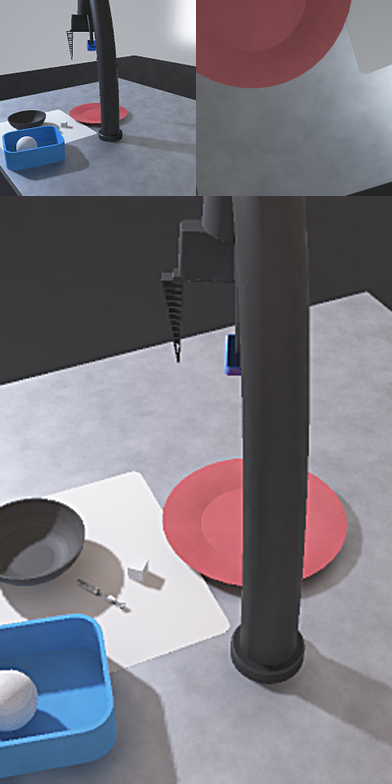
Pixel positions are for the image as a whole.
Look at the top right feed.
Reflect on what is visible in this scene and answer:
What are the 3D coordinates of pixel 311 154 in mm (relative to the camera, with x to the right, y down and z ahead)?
(35, 116, 446)

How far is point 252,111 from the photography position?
0.38 meters

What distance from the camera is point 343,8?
28.0cm

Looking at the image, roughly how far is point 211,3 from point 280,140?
0.26 metres

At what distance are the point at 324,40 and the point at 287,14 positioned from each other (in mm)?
61

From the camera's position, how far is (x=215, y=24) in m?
0.29

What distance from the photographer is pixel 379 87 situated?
0.37 metres

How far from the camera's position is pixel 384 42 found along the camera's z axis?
326 mm

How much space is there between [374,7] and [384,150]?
28.9cm

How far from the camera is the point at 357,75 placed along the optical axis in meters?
0.35

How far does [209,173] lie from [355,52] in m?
0.37

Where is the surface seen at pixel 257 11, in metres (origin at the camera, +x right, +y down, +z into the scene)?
(-0.047, -0.113, 0.282)

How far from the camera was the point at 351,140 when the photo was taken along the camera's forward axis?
1.420 feet

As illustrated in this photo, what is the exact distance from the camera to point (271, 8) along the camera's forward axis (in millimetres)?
282

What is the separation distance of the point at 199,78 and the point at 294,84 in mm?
149

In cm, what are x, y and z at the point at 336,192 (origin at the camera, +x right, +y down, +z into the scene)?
(10.2, 22.6, 52.5)

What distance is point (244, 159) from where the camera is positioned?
1.438 ft
